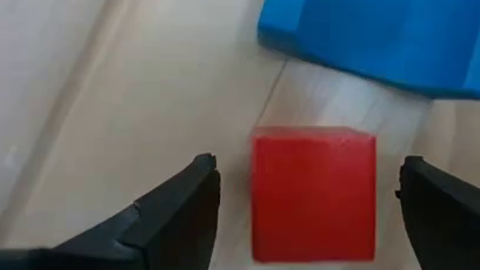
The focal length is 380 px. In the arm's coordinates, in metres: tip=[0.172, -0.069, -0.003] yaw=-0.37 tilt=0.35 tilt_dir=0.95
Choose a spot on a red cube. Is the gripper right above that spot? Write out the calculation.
Red cube: at (313, 194)
Spot straight below the gripper: (311, 172)
Gap right in the image ≈ -0.003 m
Gap up in the image ≈ 0.000 m
Image right, in the arm's axes = (cos(yaw), sin(yaw)) = (cos(-0.37), sin(-0.37)) = (0.932, -0.362)
Image up, in the arm's axes = (-sin(yaw), cos(yaw)) = (0.362, 0.932)
Move = gap right · image right + gap up · image up = -0.003 · (0.932, -0.362) + 0.000 · (0.362, 0.932) = (-0.003, 0.001) m
New position = tip + move = (0.172, -0.069) + (-0.003, 0.001) = (0.169, -0.068) m
Length of the move = √((-0.003)² + 0.001²) = 0.003 m
Lined up (within 0.02 m)? 0.003 < 0.02, so yes
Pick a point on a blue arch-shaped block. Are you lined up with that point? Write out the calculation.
Blue arch-shaped block: at (391, 8)
Spot straight below the gripper: (311, 172)
Gap right in the image ≈ 0.020 m
Gap up in the image ≈ 0.045 m
Image right, in the arm's axes = (cos(yaw), sin(yaw)) = (cos(-0.37), sin(-0.37)) = (0.932, -0.362)
Image up, in the arm's axes = (-sin(yaw), cos(yaw)) = (0.362, 0.932)
Move = gap right · image right + gap up · image up = 0.020 · (0.932, -0.362) + 0.045 · (0.362, 0.932) = (0.035, 0.035) m
New position = tip + move = (0.172, -0.069) + (0.035, 0.035) = (0.207, -0.034) m
Length of the move = √(0.035² + 0.035²) = 0.049 m
Lined up (within 0.02 m)? 0.049 ≥ 0.02, so no
